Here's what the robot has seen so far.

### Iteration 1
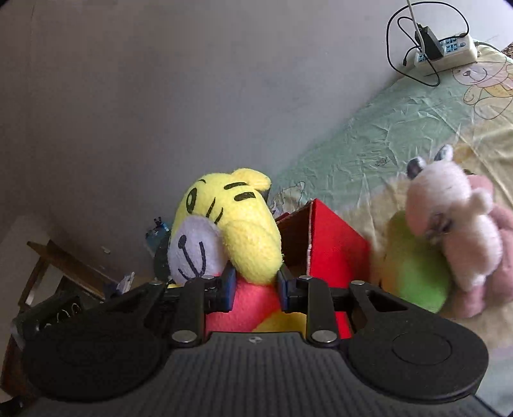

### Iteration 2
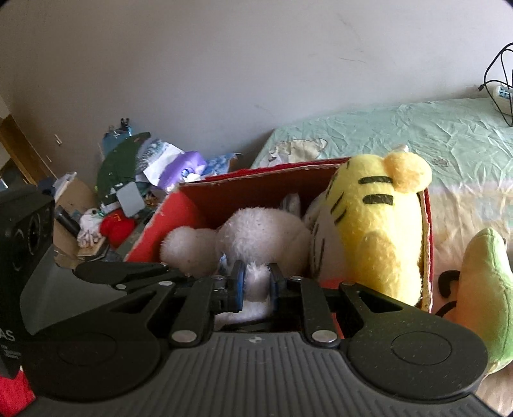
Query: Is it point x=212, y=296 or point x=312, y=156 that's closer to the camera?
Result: point x=212, y=296
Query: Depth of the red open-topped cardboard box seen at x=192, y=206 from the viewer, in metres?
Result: 0.334 m
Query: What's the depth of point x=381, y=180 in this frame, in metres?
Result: 0.114 m
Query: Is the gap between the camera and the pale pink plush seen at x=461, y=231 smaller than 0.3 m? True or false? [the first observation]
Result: true
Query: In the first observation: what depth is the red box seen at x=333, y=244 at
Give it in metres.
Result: 0.268 m
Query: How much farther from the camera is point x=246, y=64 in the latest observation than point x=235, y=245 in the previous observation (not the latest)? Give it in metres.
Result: 0.404 m
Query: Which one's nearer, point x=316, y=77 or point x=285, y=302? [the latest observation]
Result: point x=285, y=302
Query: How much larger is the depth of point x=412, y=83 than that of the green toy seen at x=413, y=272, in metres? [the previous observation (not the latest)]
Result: 0.229 m
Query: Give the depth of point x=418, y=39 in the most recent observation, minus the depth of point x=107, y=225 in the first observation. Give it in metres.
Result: -0.928 m
